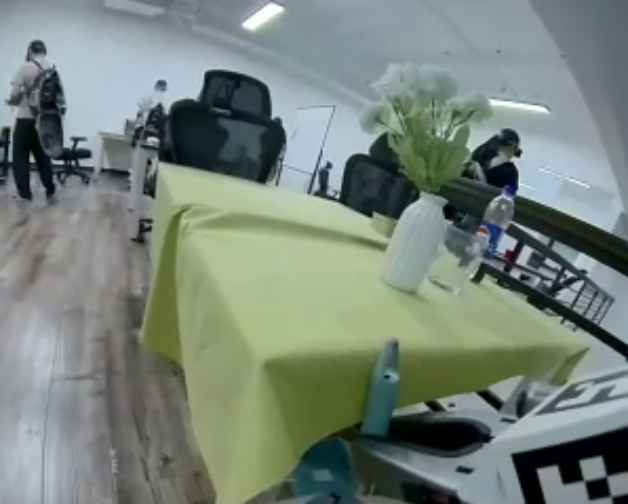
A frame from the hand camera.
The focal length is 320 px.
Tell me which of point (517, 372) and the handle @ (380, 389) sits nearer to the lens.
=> Should be the handle @ (380, 389).
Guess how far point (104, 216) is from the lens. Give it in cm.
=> 302.0cm or so.
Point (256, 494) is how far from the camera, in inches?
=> Around 5.0in.
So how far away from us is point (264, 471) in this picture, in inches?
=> The depth is 5.1in.
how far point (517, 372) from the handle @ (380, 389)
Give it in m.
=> About 0.283m.
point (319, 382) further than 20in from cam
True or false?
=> false
